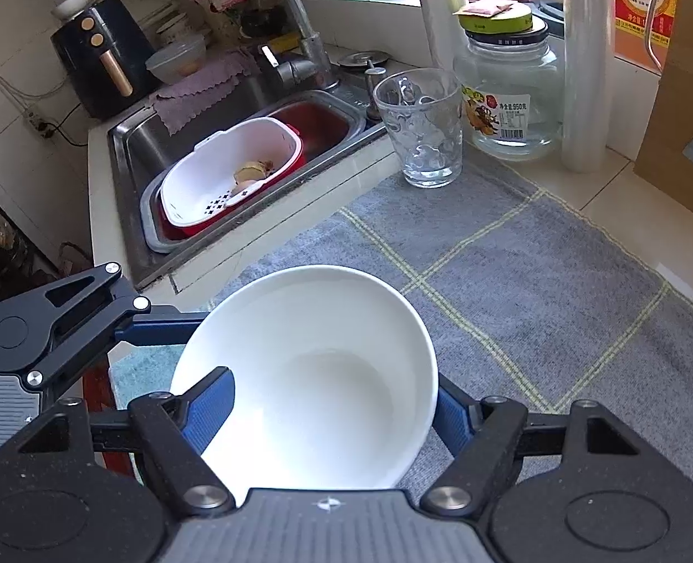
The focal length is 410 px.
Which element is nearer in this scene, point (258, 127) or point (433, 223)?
point (433, 223)

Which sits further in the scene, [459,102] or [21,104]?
[21,104]

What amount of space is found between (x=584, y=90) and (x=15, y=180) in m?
1.951

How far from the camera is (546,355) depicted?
0.828 ft

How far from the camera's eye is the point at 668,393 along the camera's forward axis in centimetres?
20.7

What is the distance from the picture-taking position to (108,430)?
8.1 cm

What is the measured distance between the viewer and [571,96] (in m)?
0.305

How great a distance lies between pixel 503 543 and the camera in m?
0.046

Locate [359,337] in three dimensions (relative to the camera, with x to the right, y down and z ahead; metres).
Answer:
(0.005, 0.021, 0.157)

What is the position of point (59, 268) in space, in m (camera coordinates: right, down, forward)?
(-1.386, -0.069, 1.678)

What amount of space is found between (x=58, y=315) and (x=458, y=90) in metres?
0.326

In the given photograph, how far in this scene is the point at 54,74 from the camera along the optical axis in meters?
1.203

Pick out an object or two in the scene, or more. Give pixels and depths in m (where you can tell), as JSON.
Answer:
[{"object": "lidded jar", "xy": [509, 96], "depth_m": 0.326}, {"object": "sink", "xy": [143, 146], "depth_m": 0.805}, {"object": "drinking glass", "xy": [423, 129]}, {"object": "grey checked cloth", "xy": [537, 279], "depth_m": 0.290}, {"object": "white bowl", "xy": [332, 373], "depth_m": 0.159}, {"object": "film roll", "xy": [584, 40]}]

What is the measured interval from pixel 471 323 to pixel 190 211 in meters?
0.436

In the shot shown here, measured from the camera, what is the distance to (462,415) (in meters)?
0.104

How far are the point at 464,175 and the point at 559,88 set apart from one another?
0.129m

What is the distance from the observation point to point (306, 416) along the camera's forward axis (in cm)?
15.4

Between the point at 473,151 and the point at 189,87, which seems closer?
the point at 473,151
